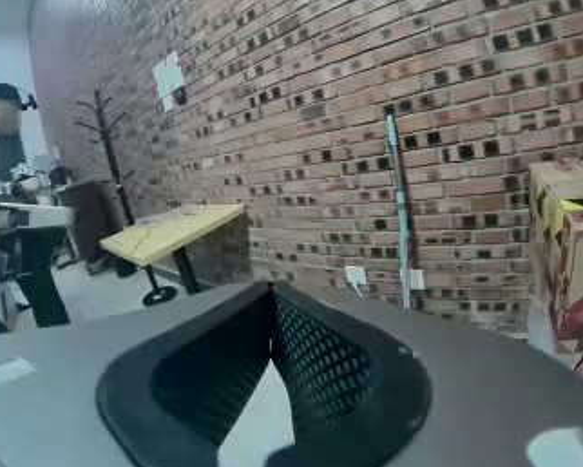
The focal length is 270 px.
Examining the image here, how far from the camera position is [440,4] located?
572 millimetres

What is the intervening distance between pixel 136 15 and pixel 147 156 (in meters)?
1.038

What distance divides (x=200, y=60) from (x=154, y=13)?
1.840ft

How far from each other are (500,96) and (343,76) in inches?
20.50

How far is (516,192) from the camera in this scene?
0.736 meters

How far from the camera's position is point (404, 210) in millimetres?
925

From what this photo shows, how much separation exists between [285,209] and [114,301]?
6.736 feet

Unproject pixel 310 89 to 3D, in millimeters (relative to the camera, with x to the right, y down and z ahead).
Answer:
(80, -540, 936)

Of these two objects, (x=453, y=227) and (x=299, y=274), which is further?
(x=299, y=274)

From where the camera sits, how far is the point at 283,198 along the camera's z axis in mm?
1262

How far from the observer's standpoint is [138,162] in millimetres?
1947

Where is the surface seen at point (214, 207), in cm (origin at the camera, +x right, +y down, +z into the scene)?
(-43.6, -13.8, 151.6)

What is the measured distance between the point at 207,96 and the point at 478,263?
1.414 m

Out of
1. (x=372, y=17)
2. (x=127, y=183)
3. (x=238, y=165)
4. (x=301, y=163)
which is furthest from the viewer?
(x=127, y=183)

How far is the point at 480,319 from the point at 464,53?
0.971 metres

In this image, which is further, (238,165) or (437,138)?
(238,165)

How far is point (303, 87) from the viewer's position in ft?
3.112

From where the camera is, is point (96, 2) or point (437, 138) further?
point (96, 2)

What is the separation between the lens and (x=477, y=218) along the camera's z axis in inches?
33.27

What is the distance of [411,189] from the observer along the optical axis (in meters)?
0.922

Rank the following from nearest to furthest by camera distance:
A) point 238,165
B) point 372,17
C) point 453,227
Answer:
point 372,17
point 453,227
point 238,165

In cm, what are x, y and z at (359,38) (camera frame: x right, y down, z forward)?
(24.5, -63.6, 74.9)

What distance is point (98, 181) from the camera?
268.0 cm
